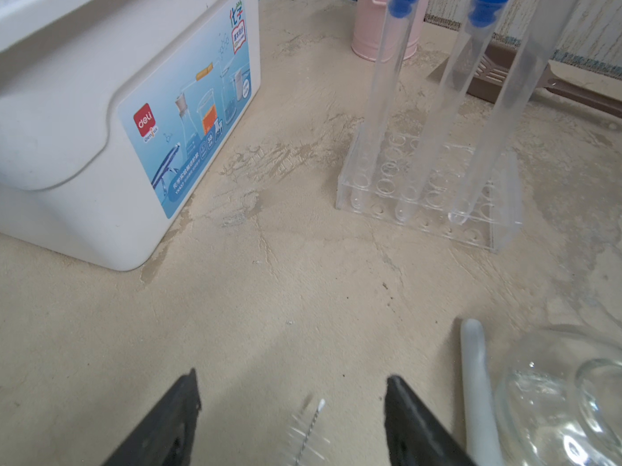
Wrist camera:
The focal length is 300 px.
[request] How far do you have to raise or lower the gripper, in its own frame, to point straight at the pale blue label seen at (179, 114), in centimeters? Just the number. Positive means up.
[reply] 5.5
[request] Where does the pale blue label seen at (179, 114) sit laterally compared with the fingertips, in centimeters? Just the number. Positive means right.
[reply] -8.1
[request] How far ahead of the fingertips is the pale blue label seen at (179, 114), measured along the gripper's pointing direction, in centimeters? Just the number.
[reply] 17.4
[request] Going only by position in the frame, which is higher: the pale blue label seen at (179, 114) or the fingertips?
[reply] the pale blue label seen at (179, 114)
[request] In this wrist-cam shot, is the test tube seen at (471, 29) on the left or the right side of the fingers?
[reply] right
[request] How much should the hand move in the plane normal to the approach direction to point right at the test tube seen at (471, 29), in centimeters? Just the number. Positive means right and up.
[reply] [8.7, 10.1]
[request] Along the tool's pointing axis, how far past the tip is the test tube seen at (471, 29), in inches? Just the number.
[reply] 3.9
